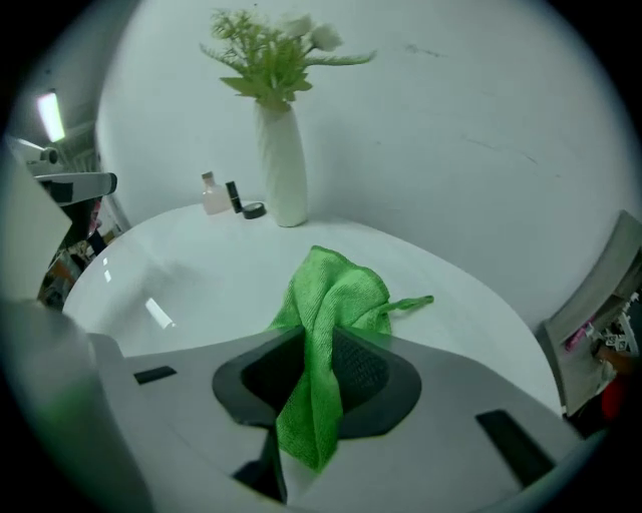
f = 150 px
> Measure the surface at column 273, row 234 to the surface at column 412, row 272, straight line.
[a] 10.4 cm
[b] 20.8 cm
[b] 20.8 cm
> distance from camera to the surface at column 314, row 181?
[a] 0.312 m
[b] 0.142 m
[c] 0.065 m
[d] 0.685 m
[a] 0.312 m
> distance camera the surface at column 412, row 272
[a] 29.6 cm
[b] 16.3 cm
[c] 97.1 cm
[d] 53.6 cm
[b] 16.3 cm
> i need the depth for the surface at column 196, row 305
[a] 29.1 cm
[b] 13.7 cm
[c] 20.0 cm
[b] 13.7 cm
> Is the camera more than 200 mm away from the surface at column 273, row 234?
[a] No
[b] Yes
[b] Yes
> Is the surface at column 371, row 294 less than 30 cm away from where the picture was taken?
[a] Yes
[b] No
[a] Yes
